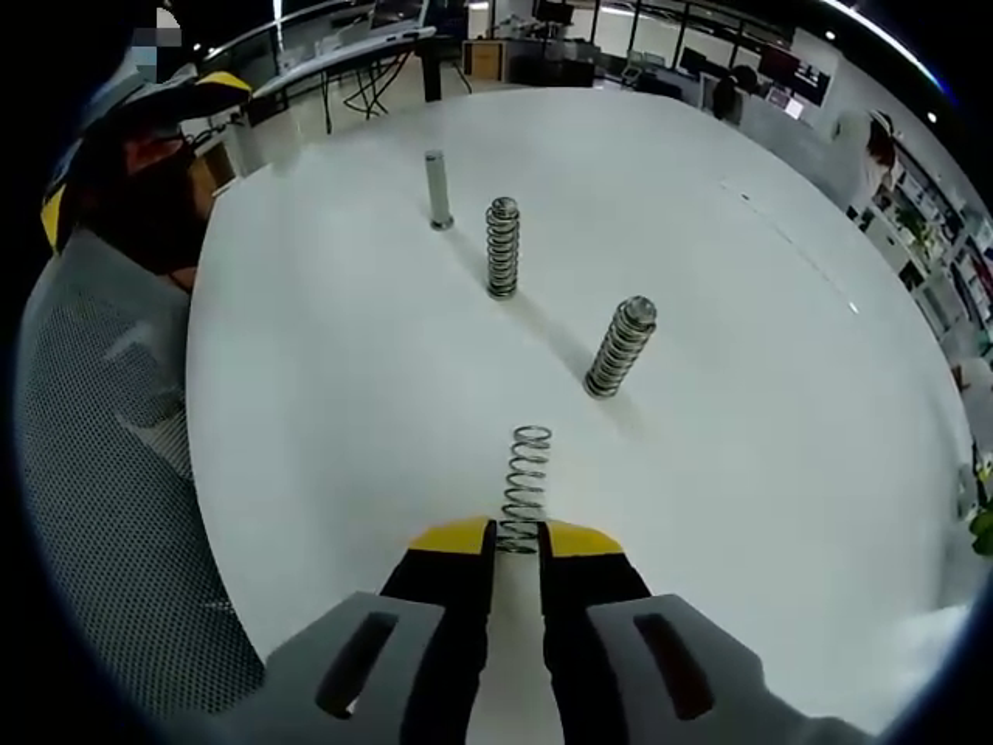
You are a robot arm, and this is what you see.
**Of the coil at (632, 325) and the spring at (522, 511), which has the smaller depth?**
I'd say the coil.

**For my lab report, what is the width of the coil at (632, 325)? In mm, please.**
I'd put it at 14 mm.

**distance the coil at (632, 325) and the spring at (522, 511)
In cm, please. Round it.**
~8 cm

